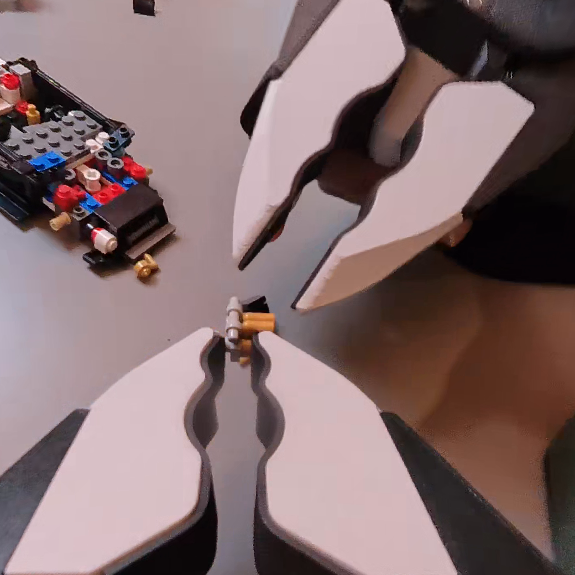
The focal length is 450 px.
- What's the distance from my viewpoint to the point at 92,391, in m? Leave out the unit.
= 0.168
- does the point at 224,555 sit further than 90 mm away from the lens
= yes
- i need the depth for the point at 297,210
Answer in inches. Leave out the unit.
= 11.1
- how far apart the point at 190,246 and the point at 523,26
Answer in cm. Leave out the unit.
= 15.4
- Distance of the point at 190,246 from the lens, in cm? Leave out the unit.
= 23.7
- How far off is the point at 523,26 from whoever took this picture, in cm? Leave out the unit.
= 16.0
